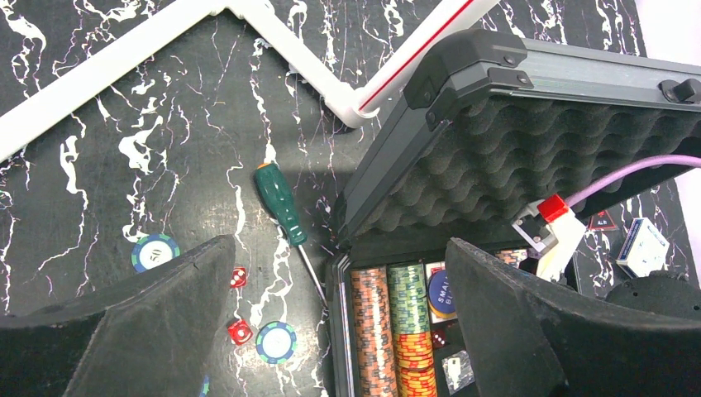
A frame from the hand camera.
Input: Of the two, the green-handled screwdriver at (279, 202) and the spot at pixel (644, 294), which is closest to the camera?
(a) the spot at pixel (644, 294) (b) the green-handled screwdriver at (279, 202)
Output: a
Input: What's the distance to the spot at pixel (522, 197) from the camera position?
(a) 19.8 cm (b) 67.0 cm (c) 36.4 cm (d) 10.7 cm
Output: c
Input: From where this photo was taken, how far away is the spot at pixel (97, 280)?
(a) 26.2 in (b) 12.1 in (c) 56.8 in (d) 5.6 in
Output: b
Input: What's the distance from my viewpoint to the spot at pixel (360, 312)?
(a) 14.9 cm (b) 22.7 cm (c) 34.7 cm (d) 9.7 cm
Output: c
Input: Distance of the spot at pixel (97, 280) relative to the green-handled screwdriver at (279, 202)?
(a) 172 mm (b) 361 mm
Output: a
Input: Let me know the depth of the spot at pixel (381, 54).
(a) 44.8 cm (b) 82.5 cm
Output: a
